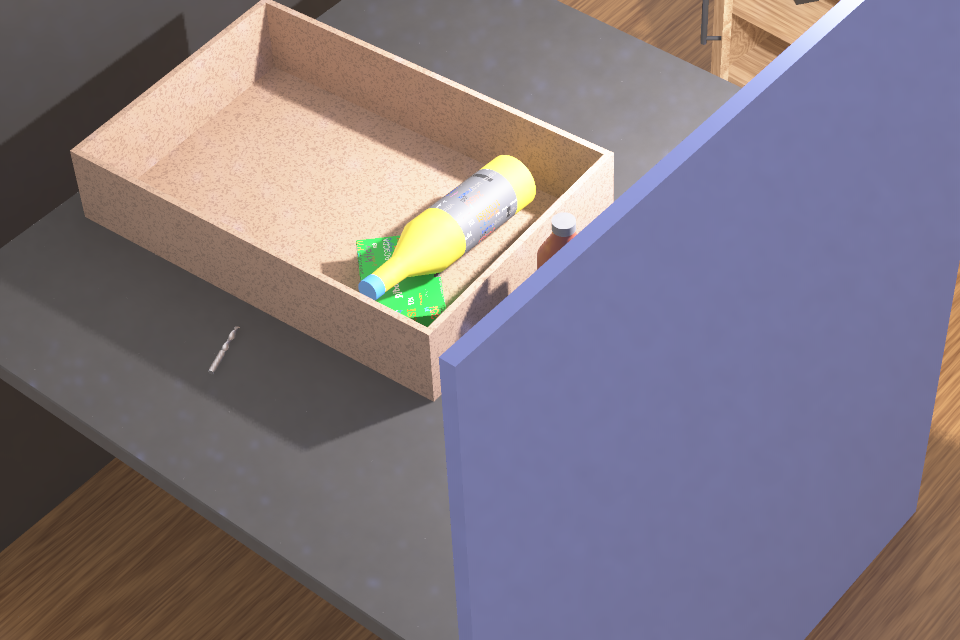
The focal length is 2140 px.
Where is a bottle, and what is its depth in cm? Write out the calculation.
Location: (455, 224)
Opposite edges: (428, 209), (462, 255)
Span in pixels = sqrt((462 - 428)^2 + (255 - 209)^2) = 57 px
Physical span ≈ 7.4 cm
Distance = focal length * physical span / span in pixels = 2140 * 7.4 / 57 = 277.8 cm
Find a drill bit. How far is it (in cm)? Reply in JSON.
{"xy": [222, 351], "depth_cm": 272.9}
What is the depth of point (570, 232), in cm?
260.2
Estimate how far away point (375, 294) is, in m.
2.666
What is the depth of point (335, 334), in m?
2.713
